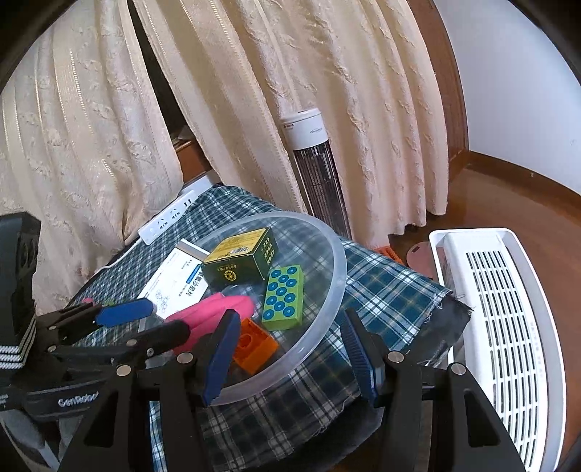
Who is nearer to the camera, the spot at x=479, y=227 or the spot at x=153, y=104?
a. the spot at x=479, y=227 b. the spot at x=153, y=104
b.
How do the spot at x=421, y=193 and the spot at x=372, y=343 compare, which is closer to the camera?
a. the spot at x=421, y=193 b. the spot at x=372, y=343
b.
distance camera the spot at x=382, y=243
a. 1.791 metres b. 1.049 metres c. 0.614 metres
b.
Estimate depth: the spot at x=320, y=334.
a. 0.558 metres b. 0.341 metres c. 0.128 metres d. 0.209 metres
c.
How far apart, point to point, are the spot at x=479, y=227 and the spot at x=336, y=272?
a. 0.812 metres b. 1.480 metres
b.
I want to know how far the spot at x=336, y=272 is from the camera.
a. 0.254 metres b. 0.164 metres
b.
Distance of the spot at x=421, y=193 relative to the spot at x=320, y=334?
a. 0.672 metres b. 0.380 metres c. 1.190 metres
c.
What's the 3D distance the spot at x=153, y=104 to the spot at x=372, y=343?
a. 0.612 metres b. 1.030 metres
a.
